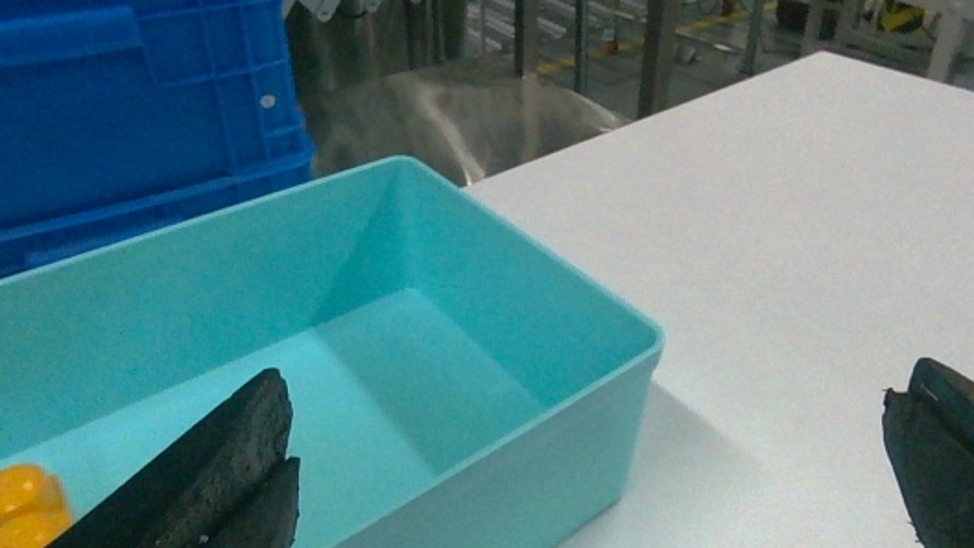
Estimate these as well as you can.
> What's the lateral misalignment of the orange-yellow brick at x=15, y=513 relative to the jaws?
Left: 22.6 cm.
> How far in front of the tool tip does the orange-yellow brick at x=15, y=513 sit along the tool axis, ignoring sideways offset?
13.1 cm.
